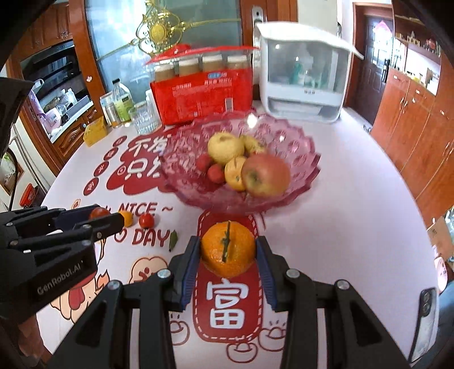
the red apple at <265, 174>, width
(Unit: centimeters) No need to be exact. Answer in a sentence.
To fit around the red apple at <265, 174>, the fingers should spread 7 cm.

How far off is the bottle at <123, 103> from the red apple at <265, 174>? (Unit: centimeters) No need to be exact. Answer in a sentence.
The red apple at <265, 174> and the bottle at <123, 103> are 58 cm apart.

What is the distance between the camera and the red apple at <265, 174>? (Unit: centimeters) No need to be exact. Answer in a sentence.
The camera is separated from the red apple at <265, 174> by 21 cm.

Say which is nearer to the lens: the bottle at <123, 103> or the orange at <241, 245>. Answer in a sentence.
Of the orange at <241, 245> and the bottle at <123, 103>, the one nearer the lens is the orange.

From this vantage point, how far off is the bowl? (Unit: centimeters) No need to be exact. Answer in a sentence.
The bowl has a depth from the camera of 33 cm.

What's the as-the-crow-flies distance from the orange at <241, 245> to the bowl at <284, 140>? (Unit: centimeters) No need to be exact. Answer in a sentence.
A string stretched from the orange at <241, 245> to the bowl at <284, 140> would measure 28 cm.

